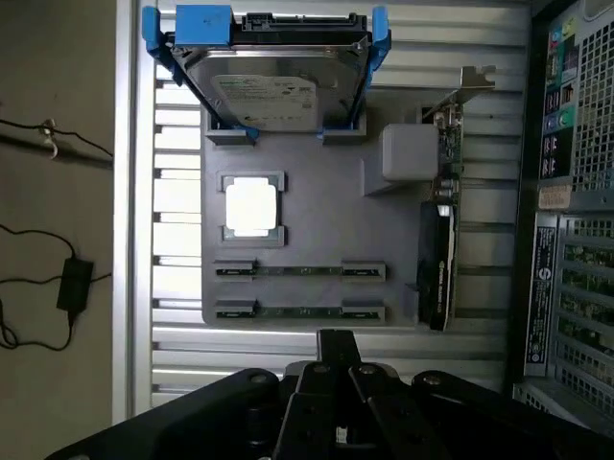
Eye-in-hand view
Operator: I want to know how far the spot at pixel (179,261) is from the camera.
Robot: 13.6 inches
Operator: Distance of the spot at pixel (504,252) from camera < 24 inches? Yes or no?
Robot: yes
Operator: how far is it the spot at pixel (351,148) to the spot at pixel (196,175)
Robot: 5.6 inches
